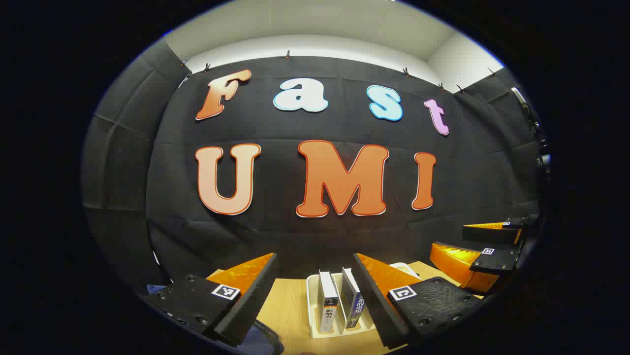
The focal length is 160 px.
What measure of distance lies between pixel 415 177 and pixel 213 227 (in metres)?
0.96

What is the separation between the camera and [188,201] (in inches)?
21.75

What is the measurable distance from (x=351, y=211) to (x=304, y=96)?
1.924 ft

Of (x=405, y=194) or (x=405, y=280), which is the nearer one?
(x=405, y=280)

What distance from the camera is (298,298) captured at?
1.605 feet

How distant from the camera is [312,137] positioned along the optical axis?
1.932ft

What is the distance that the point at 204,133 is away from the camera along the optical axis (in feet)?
1.84

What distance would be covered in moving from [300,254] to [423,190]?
2.163 feet

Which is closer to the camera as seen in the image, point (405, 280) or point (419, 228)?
point (405, 280)

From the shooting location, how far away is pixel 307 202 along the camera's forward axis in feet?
1.94

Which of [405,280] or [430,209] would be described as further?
[430,209]

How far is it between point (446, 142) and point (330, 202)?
75.0 centimetres

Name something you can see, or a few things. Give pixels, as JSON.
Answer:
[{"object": "light wooden table", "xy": [285, 310]}, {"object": "white rack", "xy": [312, 301]}, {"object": "bag", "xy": [263, 340]}]

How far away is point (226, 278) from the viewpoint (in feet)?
0.25

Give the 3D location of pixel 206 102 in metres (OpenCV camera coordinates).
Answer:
(-0.551, -0.461, 0.555)

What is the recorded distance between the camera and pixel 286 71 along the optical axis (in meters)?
0.58

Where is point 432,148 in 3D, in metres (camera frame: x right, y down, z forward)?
(0.594, -0.197, 0.616)

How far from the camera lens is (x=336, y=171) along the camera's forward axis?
592 millimetres
